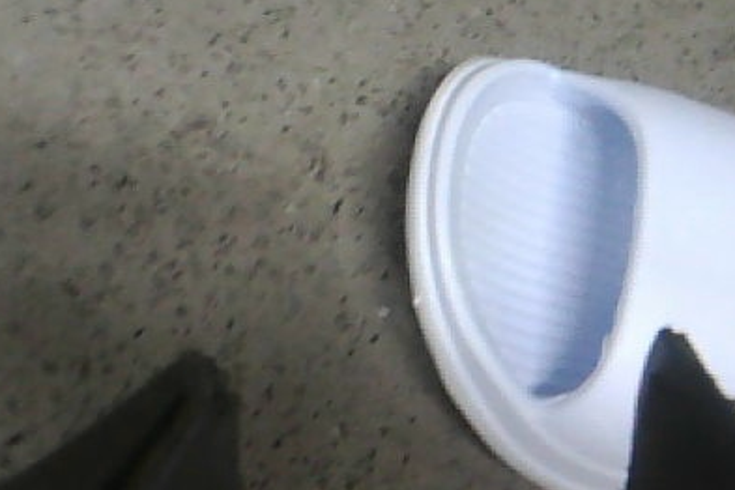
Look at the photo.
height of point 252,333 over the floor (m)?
0.000

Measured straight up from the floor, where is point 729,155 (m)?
0.046

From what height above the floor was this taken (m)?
0.202

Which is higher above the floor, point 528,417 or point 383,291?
point 528,417

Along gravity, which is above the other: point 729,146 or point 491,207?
point 729,146

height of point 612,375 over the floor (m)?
0.033

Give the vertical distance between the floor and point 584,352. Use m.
0.026

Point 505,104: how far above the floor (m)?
0.020

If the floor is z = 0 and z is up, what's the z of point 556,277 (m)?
0.019

